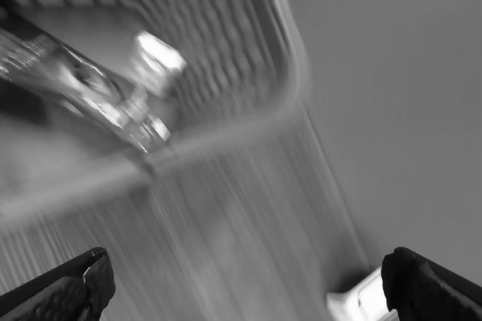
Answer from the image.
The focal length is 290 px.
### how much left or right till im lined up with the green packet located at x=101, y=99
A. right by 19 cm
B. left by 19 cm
B

